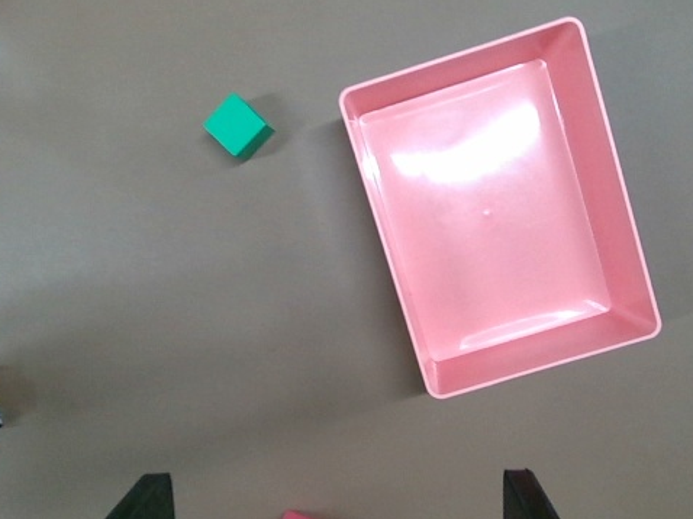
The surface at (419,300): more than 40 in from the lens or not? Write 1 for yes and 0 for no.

0

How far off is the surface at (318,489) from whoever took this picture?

About 685 mm.

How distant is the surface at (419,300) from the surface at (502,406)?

I get 162 mm.

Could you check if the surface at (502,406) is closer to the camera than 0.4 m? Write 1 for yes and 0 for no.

0

